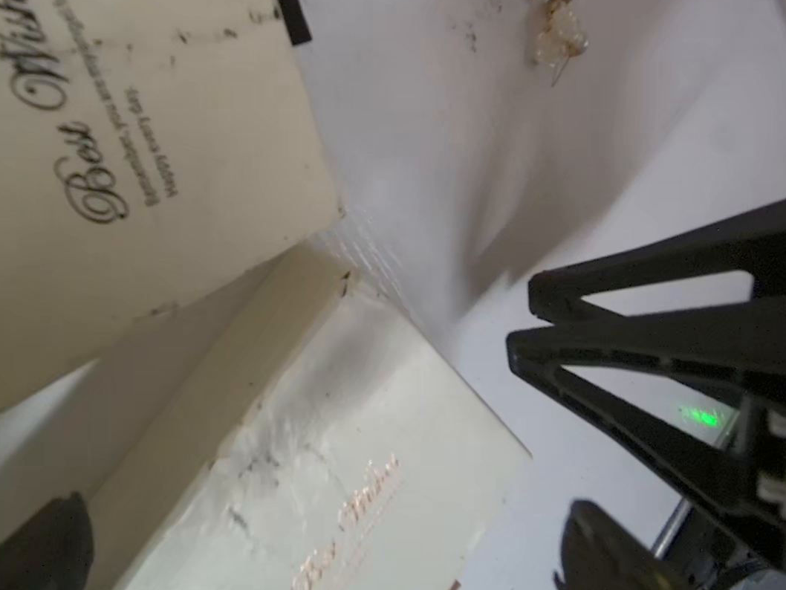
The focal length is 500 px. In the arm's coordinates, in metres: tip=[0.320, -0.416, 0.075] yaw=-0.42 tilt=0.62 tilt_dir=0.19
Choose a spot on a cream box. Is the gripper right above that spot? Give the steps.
Cream box: at (306, 496)
Spot straight below the gripper: (284, 477)
Offset right in the image: about 0.006 m
Offset up in the image: about -0.007 m
Image right, in the arm's axes = (cos(yaw), sin(yaw)) = (cos(-0.42), sin(-0.42)) = (0.913, -0.408)
Image up, in the arm's axes = (-sin(yaw), cos(yaw)) = (0.408, 0.913)
Move = offset right * image right + offset up * image up = 0.006 * (0.913, -0.408) + (-0.007) * (0.408, 0.913) = (0.003, -0.009) m
New position = tip + move = (0.320, -0.416) + (0.003, -0.009) = (0.323, -0.425) m
Length of the move = sqrt(0.003^2 + (-0.009)^2) = 0.009 m
Lined up (within 0.02 m)? 0.009 < 0.02, so yes
